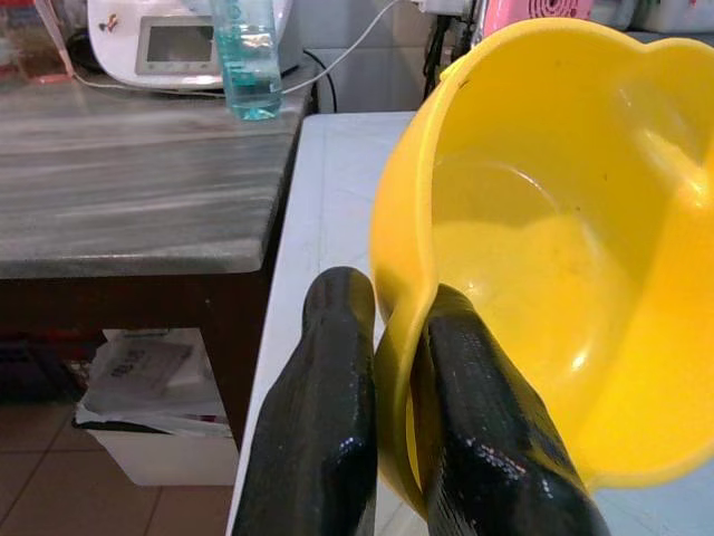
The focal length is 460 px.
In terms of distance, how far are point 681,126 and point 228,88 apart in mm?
495

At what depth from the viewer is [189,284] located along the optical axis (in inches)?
12.73

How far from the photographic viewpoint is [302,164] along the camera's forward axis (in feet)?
1.396

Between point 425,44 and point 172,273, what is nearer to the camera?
point 172,273

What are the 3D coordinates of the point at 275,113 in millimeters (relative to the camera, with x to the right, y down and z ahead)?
(-102, -185, 540)

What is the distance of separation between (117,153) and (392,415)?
0.481m

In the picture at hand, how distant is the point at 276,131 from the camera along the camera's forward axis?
0.497 metres

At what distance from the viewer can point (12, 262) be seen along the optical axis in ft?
1.040

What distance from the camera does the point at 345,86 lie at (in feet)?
2.887

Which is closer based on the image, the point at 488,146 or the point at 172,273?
the point at 488,146

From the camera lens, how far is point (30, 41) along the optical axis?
2.289ft

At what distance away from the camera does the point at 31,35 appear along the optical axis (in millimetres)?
696

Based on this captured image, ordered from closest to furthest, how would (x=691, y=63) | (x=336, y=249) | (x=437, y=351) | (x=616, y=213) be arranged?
(x=437, y=351), (x=691, y=63), (x=616, y=213), (x=336, y=249)

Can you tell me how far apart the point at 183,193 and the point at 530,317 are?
1.055ft

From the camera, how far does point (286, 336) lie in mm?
243

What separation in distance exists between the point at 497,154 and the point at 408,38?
0.789 meters

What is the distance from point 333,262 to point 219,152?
9.19 inches

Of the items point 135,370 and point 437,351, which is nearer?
point 437,351

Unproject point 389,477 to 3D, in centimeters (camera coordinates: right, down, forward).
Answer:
(0.5, 3.5, 7.6)

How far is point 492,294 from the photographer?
149mm

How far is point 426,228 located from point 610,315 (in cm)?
11.0

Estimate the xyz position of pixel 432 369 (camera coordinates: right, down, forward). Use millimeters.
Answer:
(11, 15, 67)

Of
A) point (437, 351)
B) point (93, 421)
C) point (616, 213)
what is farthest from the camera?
point (93, 421)
